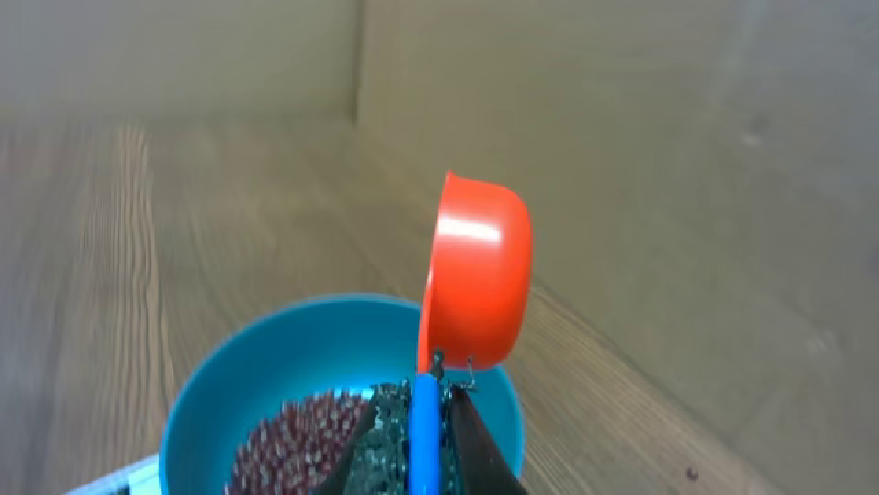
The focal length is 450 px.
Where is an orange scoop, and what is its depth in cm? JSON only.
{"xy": [481, 255], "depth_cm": 12.4}
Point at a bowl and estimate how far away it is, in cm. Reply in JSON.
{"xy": [334, 344], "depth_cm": 29.1}
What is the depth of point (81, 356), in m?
0.343
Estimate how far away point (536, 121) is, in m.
0.478
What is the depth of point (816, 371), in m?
0.296
